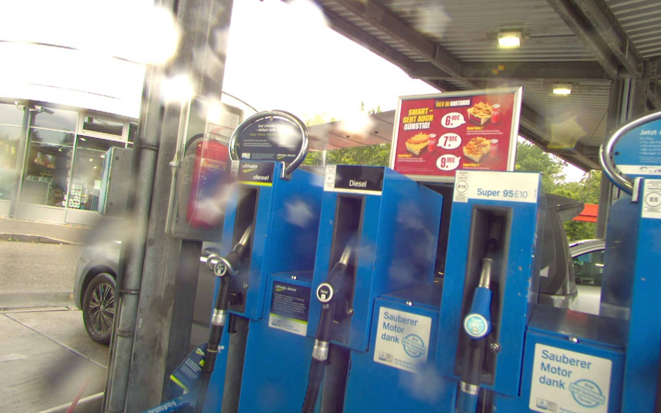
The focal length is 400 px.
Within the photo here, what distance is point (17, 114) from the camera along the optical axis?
1516cm

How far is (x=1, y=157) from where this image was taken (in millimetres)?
18092

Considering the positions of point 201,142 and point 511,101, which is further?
point 201,142

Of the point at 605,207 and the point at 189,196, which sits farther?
the point at 189,196

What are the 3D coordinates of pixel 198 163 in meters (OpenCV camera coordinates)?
(-0.62, -0.19, 1.89)

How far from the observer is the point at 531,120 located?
4.22ft

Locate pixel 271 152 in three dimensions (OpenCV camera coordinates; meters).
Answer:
(-0.21, -0.19, 1.47)

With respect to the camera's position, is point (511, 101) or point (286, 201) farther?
point (286, 201)

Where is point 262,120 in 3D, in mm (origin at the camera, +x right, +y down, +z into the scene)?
(-251, -308, 1488)

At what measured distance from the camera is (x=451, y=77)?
139 centimetres

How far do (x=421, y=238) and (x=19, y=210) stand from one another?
15371 mm

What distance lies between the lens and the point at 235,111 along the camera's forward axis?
1951 mm

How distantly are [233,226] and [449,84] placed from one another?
1.19m

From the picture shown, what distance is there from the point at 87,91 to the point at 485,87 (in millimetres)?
14411

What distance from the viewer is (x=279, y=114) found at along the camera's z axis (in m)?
1.43

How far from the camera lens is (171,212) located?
1795mm

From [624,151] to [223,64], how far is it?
7.94m

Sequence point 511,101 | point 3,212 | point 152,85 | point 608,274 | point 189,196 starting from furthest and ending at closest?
point 3,212 > point 152,85 > point 189,196 > point 608,274 > point 511,101

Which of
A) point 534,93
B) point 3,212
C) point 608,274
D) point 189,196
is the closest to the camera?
point 534,93

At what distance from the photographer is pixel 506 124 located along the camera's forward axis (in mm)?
1194

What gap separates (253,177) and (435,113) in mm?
663

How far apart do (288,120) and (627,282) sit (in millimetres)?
1281

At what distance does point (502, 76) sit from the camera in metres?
1.28
